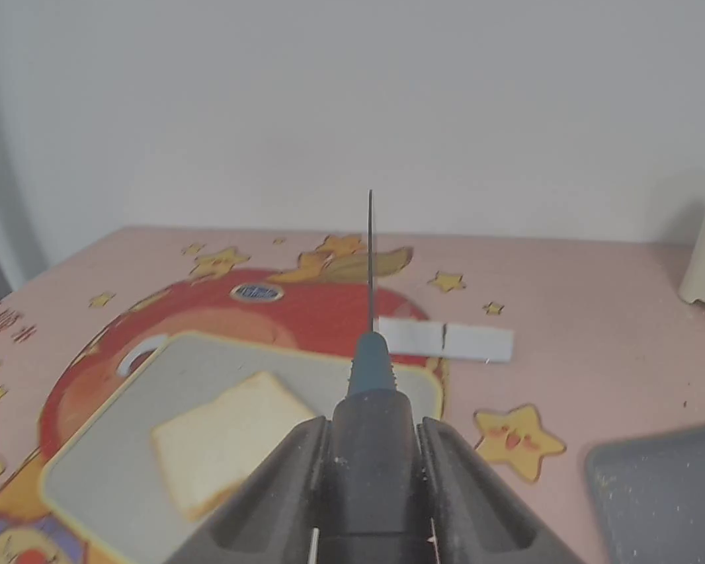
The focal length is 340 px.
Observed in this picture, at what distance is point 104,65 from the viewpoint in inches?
18.50

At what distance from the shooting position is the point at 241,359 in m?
0.294

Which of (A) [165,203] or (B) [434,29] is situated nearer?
(B) [434,29]

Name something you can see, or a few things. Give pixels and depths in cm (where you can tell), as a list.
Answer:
- grey tray (697, 509)
- white block (434, 337): 27.3 cm

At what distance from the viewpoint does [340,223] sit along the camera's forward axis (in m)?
0.518

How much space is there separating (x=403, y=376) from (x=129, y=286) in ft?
1.262

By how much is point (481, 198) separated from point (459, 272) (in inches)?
4.99

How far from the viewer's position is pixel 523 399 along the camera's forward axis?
0.229 metres

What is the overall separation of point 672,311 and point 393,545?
393 mm

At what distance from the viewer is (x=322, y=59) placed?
39.9cm

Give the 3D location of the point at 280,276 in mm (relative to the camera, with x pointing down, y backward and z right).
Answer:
(-6, -418, -89)

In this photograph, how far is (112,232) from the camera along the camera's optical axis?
621 mm

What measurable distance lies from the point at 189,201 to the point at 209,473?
0.495m

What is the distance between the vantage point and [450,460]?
0.073 metres

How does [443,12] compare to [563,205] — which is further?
[563,205]

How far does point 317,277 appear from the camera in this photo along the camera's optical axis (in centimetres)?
41.0

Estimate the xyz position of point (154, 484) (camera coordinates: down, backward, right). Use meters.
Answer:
(0.134, -0.192, -0.129)

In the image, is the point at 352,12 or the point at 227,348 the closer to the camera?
the point at 227,348
